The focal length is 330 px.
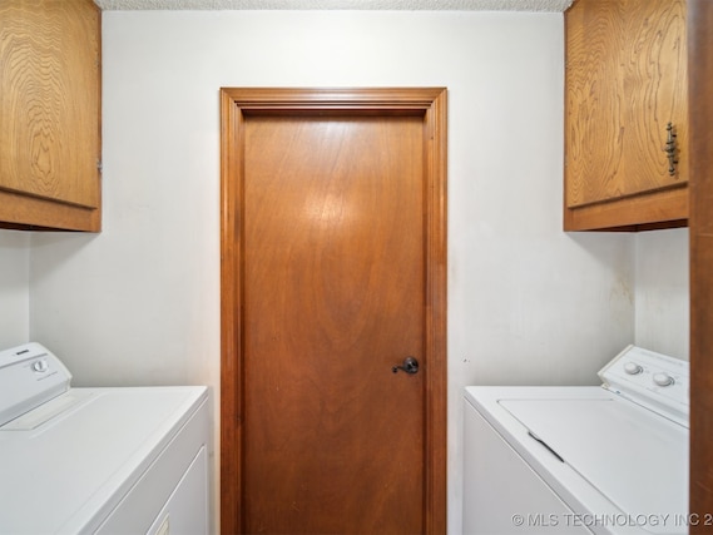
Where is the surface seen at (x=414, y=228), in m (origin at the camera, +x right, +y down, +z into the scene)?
(0.25, -0.17, 1.48)

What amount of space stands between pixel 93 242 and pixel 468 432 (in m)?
1.73

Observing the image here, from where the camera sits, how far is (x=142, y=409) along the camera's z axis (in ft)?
3.62

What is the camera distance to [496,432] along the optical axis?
1.13 m

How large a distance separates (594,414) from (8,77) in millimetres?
2118

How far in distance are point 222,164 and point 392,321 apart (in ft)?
3.22

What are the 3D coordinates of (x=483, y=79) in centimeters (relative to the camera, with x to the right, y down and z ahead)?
(53, -79, 142)

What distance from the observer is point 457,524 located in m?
1.41

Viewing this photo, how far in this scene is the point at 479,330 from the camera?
1.44 metres

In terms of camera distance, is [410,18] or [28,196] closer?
[28,196]

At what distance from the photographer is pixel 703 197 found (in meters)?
0.35

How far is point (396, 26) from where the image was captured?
138 cm

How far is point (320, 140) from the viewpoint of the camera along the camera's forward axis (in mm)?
1433

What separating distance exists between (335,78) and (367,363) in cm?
122

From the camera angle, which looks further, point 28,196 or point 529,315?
point 529,315

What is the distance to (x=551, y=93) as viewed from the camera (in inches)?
56.4

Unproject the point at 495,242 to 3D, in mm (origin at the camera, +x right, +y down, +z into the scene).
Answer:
(588, -107, 1439)

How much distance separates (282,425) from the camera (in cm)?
143

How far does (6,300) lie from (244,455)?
3.69 feet

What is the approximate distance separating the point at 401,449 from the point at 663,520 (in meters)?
0.92
